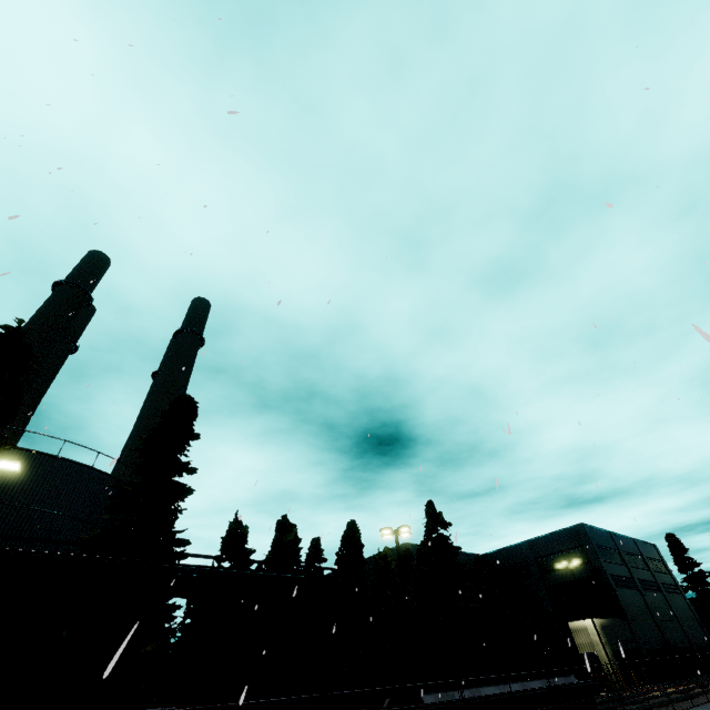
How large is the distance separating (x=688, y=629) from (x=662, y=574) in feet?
22.8

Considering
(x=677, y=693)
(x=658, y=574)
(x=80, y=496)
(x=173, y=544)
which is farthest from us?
(x=658, y=574)

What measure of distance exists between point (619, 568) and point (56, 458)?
2382 inches

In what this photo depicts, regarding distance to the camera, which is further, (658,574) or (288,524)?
(658,574)

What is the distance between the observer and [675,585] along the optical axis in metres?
53.2

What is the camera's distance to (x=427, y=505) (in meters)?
34.5

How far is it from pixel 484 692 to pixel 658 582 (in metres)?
55.1

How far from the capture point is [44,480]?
68.1 feet

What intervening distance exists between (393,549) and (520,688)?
35.9m

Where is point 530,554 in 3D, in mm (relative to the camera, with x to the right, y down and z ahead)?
(24193, 27398, 48844)

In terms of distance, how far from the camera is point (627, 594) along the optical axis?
42.4m

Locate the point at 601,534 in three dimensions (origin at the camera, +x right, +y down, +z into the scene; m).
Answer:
(33.16, 24.07, 47.69)

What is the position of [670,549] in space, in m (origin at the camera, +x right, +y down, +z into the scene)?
(61.18, 37.74, 68.81)

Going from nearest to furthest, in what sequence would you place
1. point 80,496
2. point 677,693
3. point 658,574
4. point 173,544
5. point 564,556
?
point 173,544
point 80,496
point 677,693
point 564,556
point 658,574

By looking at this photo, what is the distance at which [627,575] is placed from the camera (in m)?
45.3

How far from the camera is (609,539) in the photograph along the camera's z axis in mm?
48188

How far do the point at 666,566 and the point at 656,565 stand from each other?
139 inches

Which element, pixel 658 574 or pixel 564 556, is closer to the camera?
pixel 564 556

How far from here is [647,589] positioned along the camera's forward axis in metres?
46.5

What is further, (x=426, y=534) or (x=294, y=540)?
(x=294, y=540)

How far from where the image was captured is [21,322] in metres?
20.8

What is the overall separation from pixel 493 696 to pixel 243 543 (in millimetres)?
34510

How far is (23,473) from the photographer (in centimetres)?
2027
